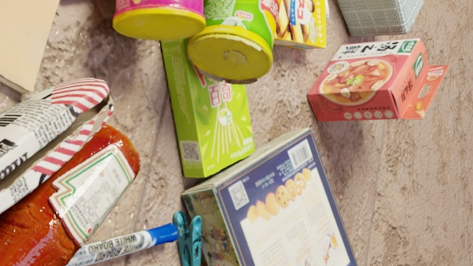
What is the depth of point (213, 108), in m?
0.66
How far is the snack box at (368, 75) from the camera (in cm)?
84.4
